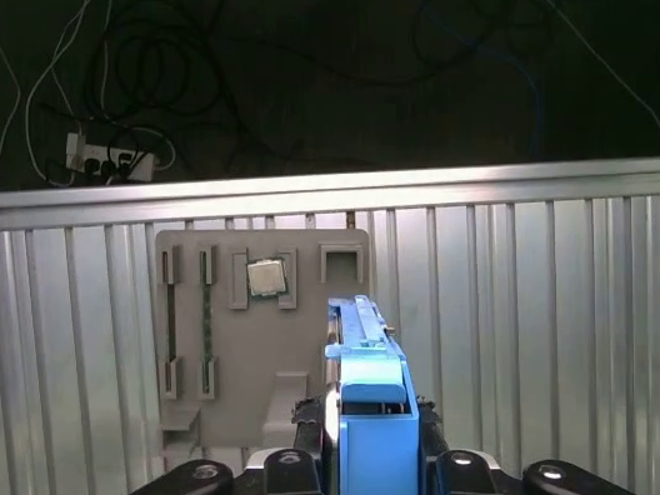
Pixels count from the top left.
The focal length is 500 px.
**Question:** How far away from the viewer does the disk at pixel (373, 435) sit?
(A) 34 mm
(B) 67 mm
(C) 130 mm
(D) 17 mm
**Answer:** (C) 130 mm

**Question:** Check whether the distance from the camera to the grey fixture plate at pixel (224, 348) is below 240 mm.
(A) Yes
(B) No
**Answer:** (B) No

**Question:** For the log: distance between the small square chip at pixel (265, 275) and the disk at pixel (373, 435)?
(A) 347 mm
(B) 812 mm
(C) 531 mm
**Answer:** (A) 347 mm

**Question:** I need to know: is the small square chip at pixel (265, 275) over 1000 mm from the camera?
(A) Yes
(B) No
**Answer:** (B) No

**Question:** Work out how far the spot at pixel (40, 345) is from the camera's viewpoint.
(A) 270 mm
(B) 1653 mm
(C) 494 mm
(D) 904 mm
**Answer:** (C) 494 mm

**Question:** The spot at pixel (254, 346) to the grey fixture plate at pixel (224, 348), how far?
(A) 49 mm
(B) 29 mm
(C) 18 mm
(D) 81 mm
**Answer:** (B) 29 mm

